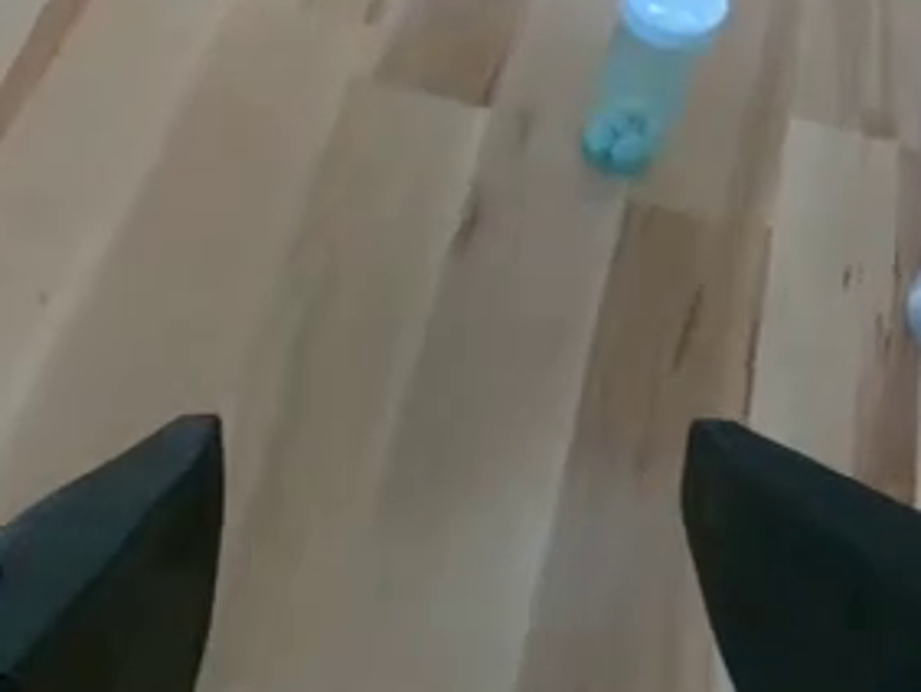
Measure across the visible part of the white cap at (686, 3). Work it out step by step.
Actual size ≈ 2.7 cm
Opposite edges: (622, 3), (726, 3)
Apparent size = 726 - 622 = 104 px
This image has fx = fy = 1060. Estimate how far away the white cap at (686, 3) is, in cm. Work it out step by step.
Depth = focal length × actual size / apparent size = 1060 × 2.7 / 104 = 27.5 cm
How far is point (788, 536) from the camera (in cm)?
8.5
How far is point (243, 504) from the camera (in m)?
0.257
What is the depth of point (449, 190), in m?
0.308
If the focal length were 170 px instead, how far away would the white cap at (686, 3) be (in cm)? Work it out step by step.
Depth = focal length × actual size / apparent size = 170 × 2.7 / 104 = 4.4 cm
